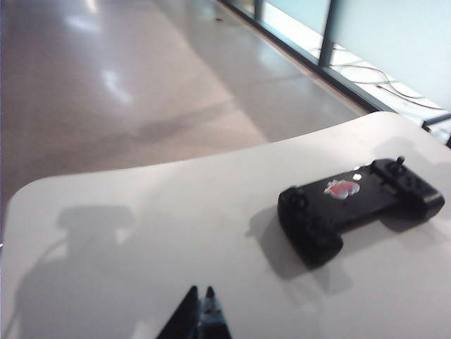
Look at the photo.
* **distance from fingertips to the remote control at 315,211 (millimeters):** 351
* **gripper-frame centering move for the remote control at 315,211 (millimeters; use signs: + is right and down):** (118, 174)
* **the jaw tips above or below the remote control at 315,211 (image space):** below
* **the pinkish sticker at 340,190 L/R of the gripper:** right
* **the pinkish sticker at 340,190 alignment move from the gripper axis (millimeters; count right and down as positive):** (164, 169)
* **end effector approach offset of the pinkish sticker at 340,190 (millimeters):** 327
